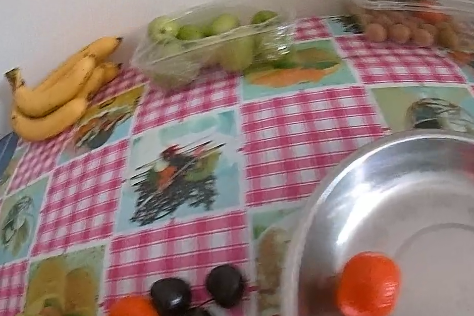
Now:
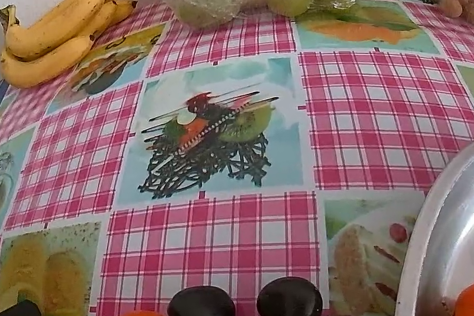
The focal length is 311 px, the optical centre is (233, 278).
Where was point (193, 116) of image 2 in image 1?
[166, 164]
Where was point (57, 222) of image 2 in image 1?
[73, 247]
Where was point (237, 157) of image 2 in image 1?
[195, 191]
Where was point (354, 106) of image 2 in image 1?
[279, 142]
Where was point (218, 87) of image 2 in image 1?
[183, 139]
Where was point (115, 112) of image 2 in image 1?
[111, 163]
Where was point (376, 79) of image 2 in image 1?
[298, 116]
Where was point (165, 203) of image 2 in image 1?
[149, 228]
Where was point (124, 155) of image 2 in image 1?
[119, 196]
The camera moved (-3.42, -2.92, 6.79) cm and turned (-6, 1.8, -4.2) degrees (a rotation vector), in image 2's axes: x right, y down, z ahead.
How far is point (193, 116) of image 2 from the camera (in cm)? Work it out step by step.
Match in image 1: (166, 164)
Lens distortion: too large to triangulate
Depth ≈ 18.3 cm
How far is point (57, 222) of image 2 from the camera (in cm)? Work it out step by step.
Match in image 1: (73, 247)
Lens distortion: too large to triangulate
Depth ≈ 19.0 cm
